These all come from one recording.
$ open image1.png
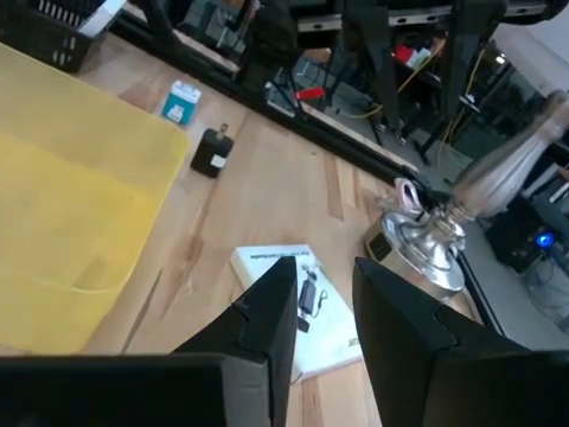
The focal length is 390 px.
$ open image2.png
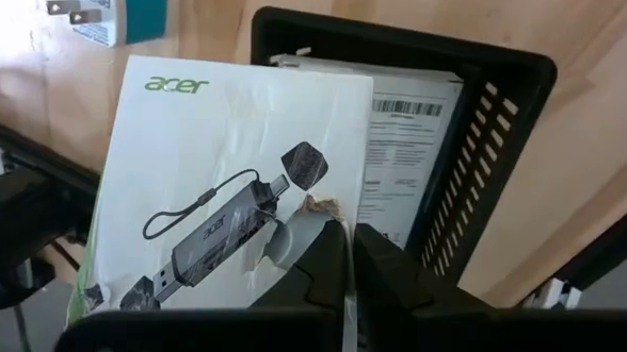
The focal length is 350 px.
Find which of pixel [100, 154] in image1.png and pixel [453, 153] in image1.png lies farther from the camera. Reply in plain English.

Of pixel [100, 154] in image1.png and pixel [453, 153] in image1.png, the more distant from the viewpoint is pixel [453, 153] in image1.png.

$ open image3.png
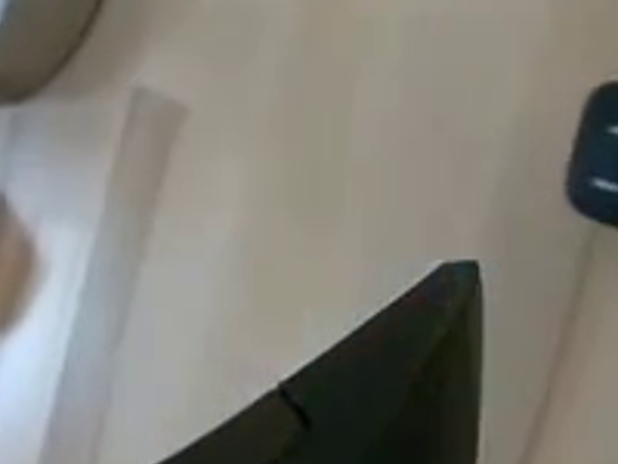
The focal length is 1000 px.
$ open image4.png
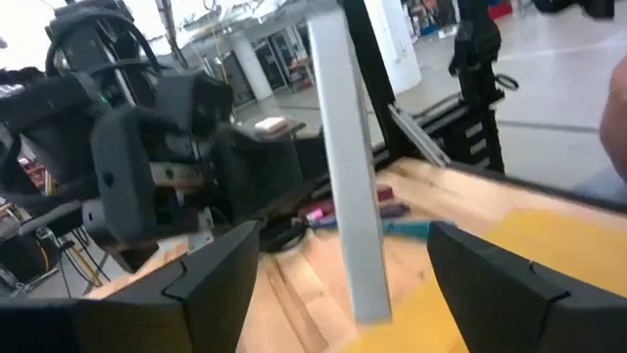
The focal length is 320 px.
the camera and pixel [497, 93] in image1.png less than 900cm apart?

yes

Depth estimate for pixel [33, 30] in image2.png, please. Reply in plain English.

The range from the camera to pixel [33, 30] in image2.png is 23.8cm.

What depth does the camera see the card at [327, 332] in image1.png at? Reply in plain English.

The range from the camera to the card at [327, 332] in image1.png is 29.9cm.

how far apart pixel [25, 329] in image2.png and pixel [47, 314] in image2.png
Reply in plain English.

The distance from pixel [25, 329] in image2.png to pixel [47, 314] in image2.png is 10.0cm.

